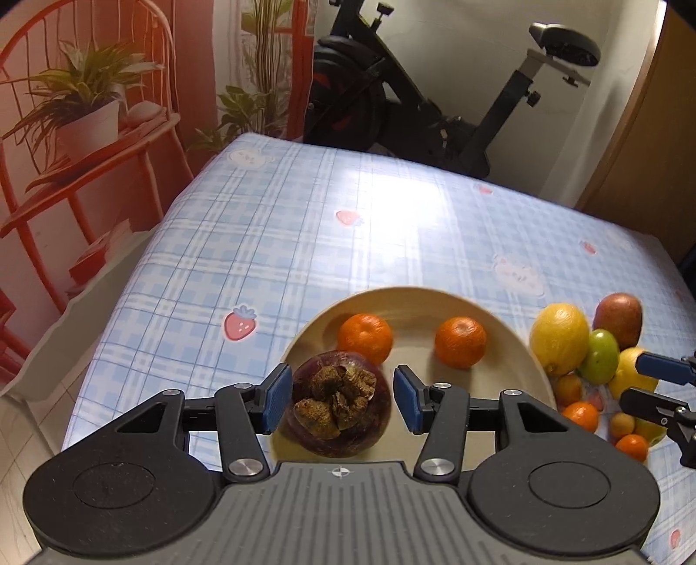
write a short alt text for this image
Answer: A robot gripper reaches toward a round dark purple fruit on a plate, with more fruit and an exercise bike nearby.
How far is it from the mangosteen at <342, 404> over to the beige plate at <513, 348>? (Unit: cm)
Answer: About 15.4 cm.
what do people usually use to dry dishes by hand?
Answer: A dish towel
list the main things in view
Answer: A black gripper, a plate with fruit, a pile of loose fruit, a table with a cloth, a potted plant on a red chair, and an exercise bike.
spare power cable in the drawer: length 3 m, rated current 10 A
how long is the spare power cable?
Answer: The spare power cable is 3 m long.
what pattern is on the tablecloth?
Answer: Blue and white checks with strawberries
Answer this for the image: the beige plate at <513, 348> closer to the camera than the mangosteen at <342, 404>?
Answer: No.
